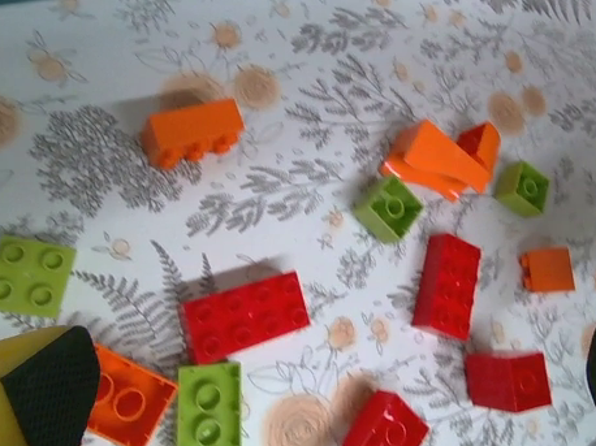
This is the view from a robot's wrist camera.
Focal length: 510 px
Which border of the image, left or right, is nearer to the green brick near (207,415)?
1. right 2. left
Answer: 2. left
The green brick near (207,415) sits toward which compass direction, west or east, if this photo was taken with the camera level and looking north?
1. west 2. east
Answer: 1. west
